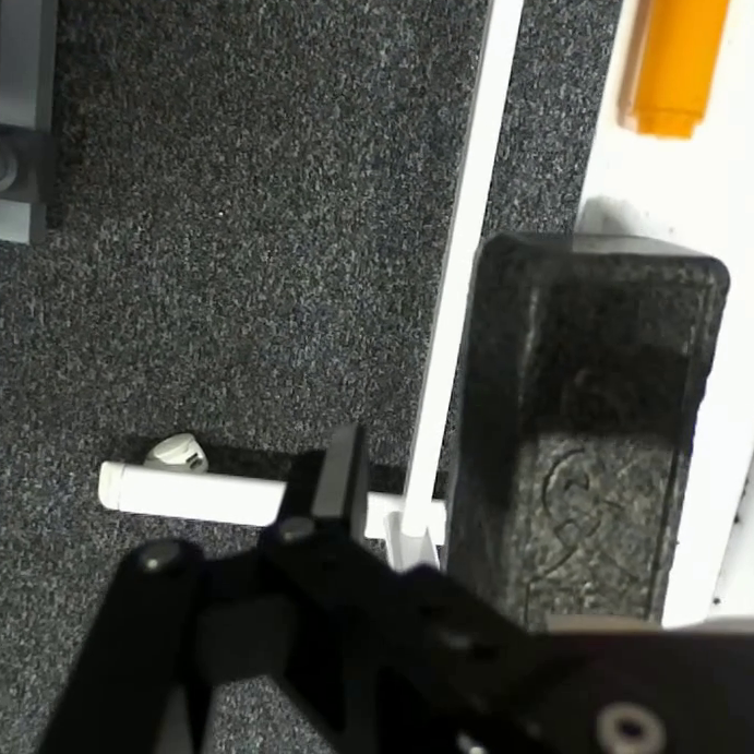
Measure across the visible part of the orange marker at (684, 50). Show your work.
True span ≈ 1.7 cm
Edges: (645, 42), (717, 57)
Apparent span = √((717 − 645)² + (57 − 42)²) = 74 px
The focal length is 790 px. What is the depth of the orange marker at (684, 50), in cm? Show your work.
Depth = focal length × true span ÷ apparent span = 790 × 1.7 ÷ 74 = 18.1 cm
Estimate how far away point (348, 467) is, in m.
0.13
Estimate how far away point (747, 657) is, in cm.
9.6
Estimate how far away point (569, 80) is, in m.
0.86
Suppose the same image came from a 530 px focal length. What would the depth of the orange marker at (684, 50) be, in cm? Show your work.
Depth = focal length × true span ÷ apparent span = 530 × 1.7 ÷ 74 = 12.2 cm
